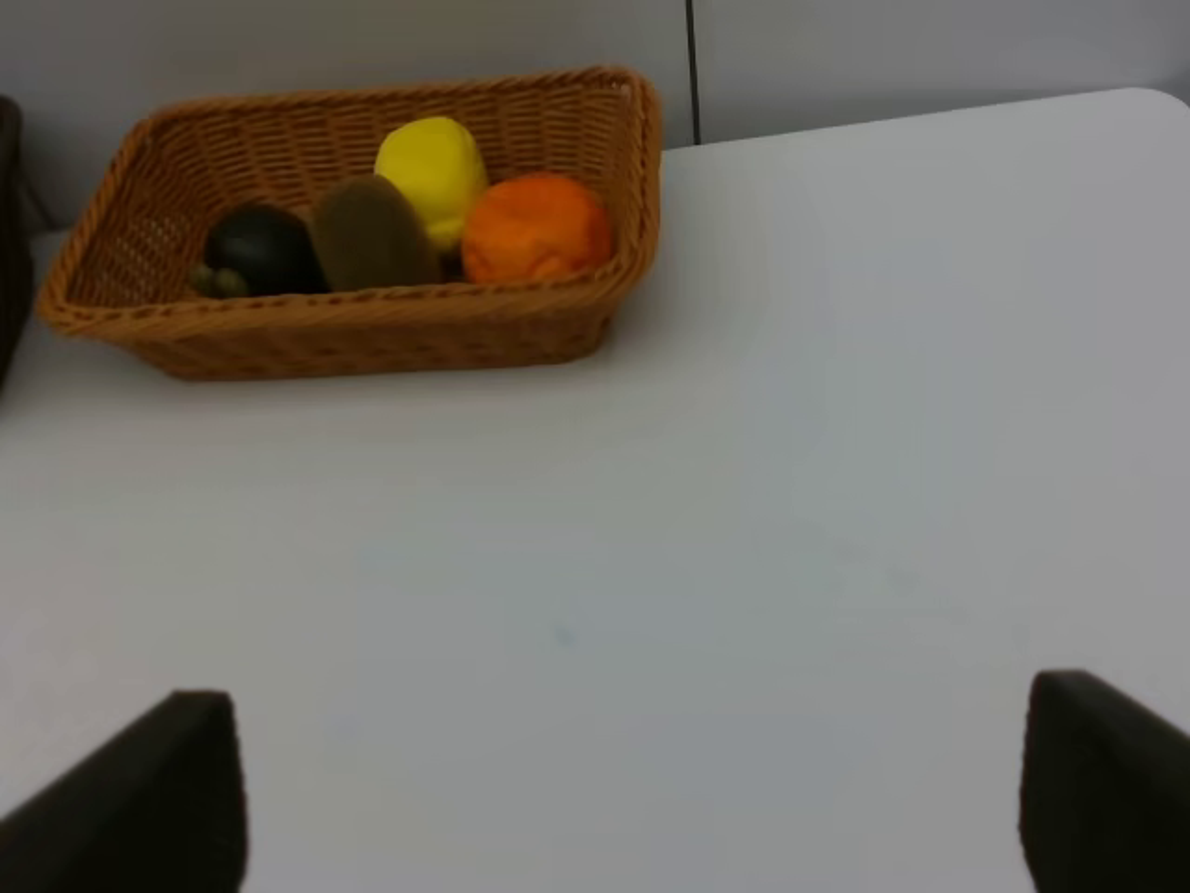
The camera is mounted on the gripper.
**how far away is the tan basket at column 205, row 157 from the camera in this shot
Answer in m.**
0.64 meters.

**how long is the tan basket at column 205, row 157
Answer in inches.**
11 inches.

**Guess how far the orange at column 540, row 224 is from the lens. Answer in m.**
0.52 meters.

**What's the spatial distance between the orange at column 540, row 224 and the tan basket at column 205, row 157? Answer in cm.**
24 centimeters.

